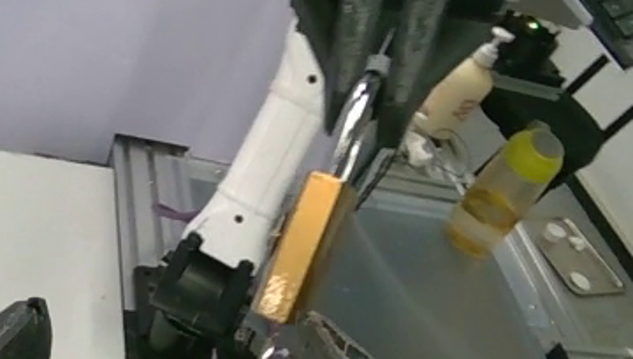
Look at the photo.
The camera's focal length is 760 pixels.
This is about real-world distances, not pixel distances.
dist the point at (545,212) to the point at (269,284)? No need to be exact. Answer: 2824 mm
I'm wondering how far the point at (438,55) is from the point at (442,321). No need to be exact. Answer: 733 mm
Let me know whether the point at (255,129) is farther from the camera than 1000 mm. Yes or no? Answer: no
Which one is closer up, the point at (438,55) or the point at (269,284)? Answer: the point at (269,284)
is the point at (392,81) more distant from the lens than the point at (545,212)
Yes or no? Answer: no
